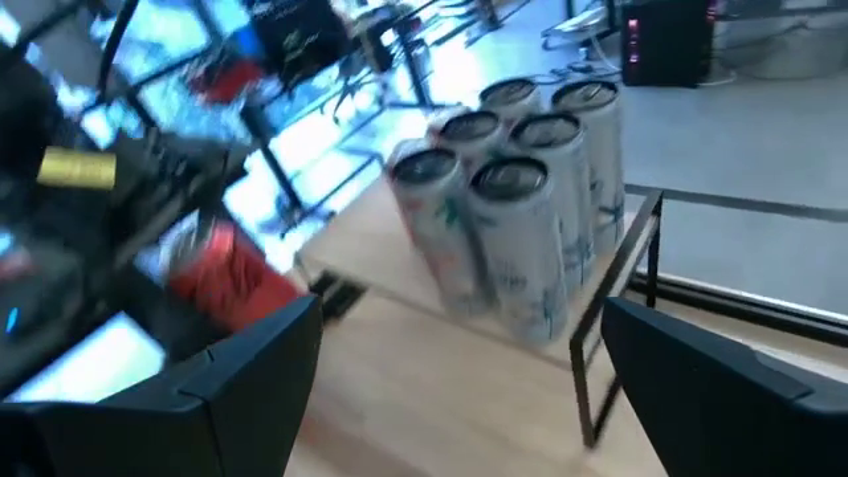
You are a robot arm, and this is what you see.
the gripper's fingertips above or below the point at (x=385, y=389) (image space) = above
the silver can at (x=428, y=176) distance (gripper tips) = 231 millimeters
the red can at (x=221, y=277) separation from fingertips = 286 millimeters
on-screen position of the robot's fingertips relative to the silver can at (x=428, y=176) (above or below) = below
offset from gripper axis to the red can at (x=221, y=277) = left 176 millimeters, down 91 millimeters
